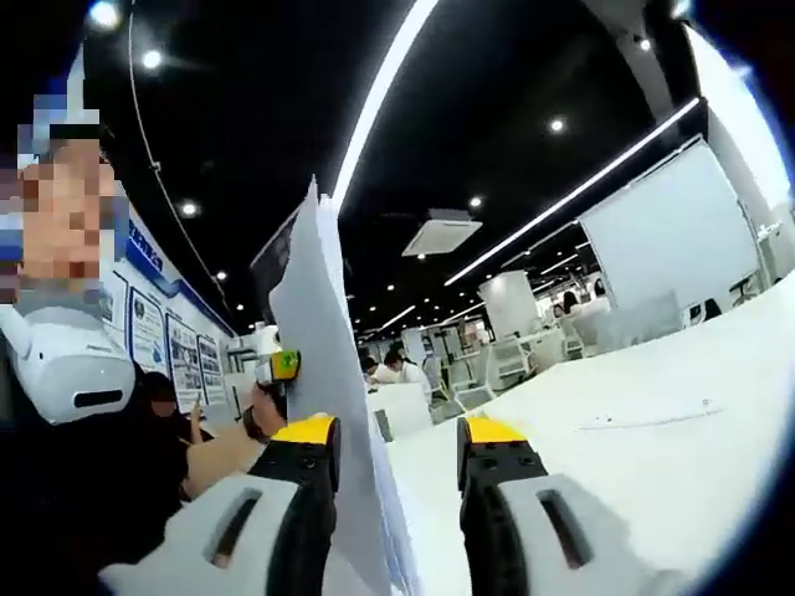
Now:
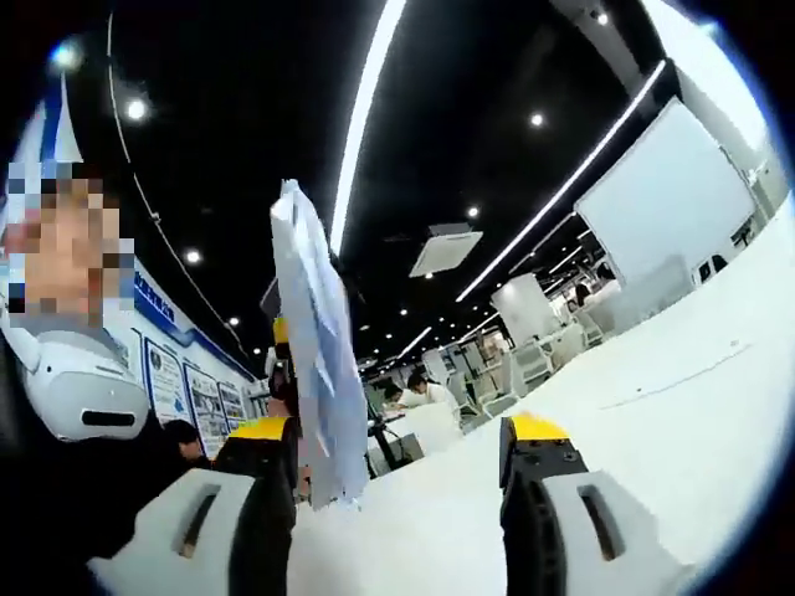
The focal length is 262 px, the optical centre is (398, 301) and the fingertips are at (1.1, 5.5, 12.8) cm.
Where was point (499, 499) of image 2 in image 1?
[458, 502]
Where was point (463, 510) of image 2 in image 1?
[427, 505]
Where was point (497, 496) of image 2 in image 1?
[456, 498]
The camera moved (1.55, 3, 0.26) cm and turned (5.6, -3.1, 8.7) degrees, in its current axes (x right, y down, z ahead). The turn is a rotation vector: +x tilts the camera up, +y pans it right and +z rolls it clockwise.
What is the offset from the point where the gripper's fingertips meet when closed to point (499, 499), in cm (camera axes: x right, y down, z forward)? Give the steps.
In image 1: (458, 502)
Lens distortion: too large to triangulate
Depth ≈ 24.3 cm
Right of the camera ≈ 13.0 cm
Down from the camera ≈ 25.3 cm
Offset = (right, down, depth) - fingertips = (13.0, 25.3, 24.3) - (1.1, 5.5, 12.8) = (11.9, 19.8, 11.5) cm
Would the fingertips close on that exact spot? no
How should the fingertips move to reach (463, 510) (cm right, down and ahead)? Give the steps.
In image 1: (427, 505)
Lens distortion: too large to triangulate
Depth ≈ 25.6 cm
Right of the camera ≈ 8.7 cm
Down from the camera ≈ 27.8 cm
Offset = (right, down, depth) - fingertips = (8.7, 27.8, 25.6) - (1.1, 5.5, 12.8) = (7.6, 22.3, 12.8) cm
Would the fingertips close on that exact spot? no
